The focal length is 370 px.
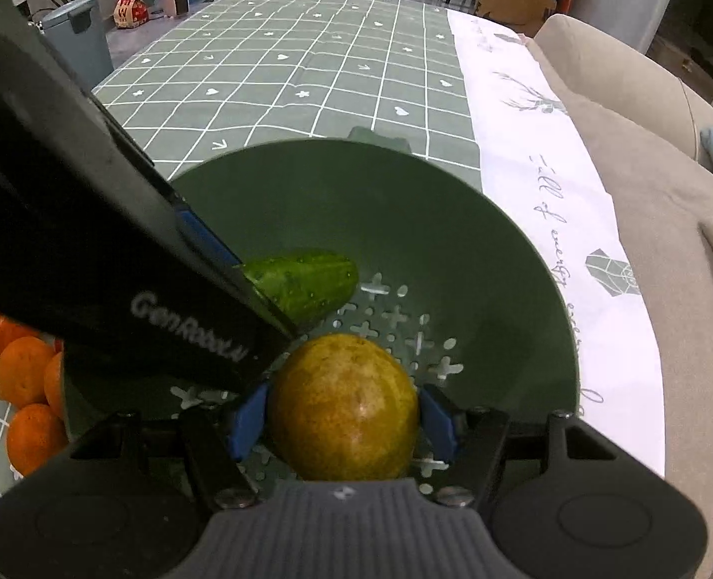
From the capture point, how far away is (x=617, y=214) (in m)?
0.30

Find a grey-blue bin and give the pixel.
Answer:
(77, 35)

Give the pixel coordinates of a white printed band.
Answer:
[551,204]

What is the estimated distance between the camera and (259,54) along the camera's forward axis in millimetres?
388

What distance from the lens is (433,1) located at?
81.93 inches

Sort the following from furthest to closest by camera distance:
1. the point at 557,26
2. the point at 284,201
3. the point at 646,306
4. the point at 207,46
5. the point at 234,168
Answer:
the point at 557,26 > the point at 207,46 > the point at 646,306 > the point at 284,201 > the point at 234,168

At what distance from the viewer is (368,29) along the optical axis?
0.46 metres

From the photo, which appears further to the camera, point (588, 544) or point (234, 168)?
point (234, 168)

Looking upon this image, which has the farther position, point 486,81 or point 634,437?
point 486,81

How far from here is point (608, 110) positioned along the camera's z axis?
18.21 inches

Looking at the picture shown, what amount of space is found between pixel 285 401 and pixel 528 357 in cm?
9.7

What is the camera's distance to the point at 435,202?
173 mm

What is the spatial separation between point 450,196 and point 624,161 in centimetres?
37.6

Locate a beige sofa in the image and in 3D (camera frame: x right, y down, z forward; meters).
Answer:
[651,164], at (0.406, -0.175, 0.374)

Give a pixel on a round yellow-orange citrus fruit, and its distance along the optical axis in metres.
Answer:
(346,409), 0.110 metres

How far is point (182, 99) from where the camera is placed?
321mm

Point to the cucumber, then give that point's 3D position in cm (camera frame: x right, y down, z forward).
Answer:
[306, 284], at (-2.1, -0.2, 16.1)

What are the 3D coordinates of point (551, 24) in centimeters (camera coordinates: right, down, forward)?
(43.5, -59.0, 58.6)

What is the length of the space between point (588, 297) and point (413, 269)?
0.486 ft

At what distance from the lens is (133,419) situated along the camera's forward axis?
0.07m

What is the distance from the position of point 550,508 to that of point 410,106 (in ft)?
1.20

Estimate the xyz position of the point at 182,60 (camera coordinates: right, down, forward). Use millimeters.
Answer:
(-220, -299, 378)
